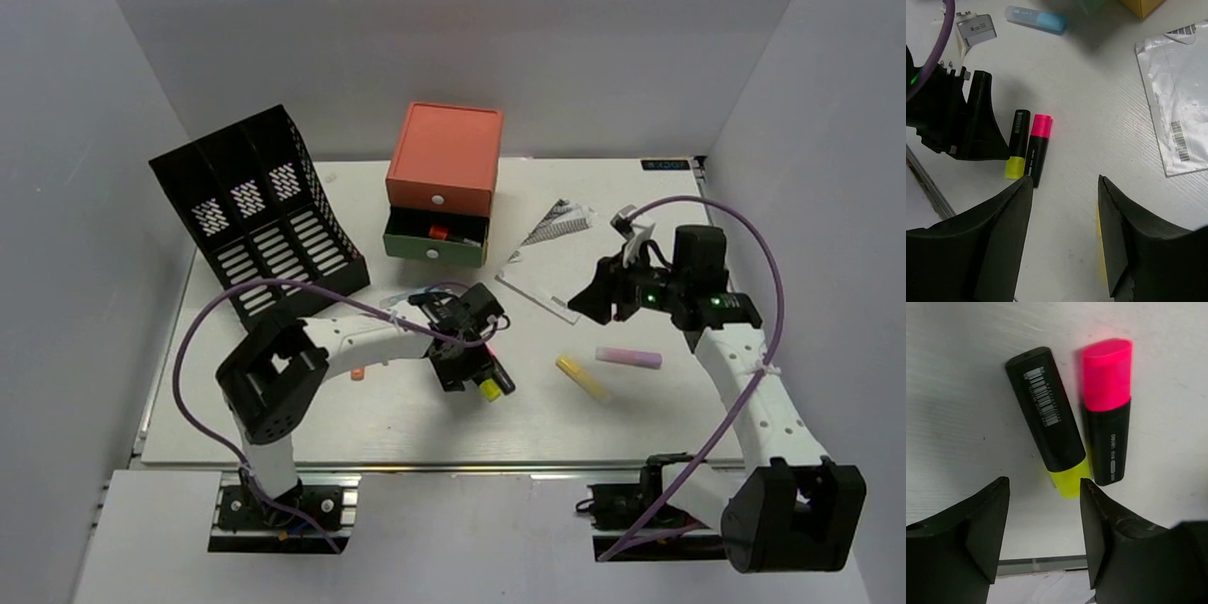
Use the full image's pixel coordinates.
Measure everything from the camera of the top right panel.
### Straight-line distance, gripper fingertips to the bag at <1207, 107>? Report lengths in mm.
232 millimetres

